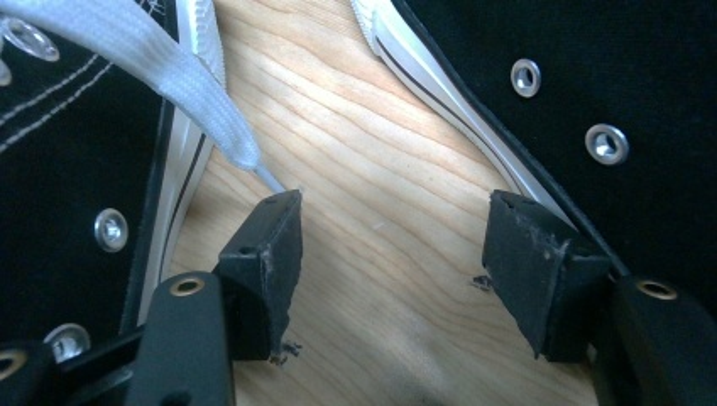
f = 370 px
depth margin point (426, 149) over point (437, 290): 1.0 in
point (31, 71) distance to camera: 2.4 in
point (173, 78) depth: 2.6 in
point (115, 241) depth from viewpoint: 2.9 in
point (107, 205) depth value: 2.8 in
point (264, 117) depth (from camera): 5.4 in
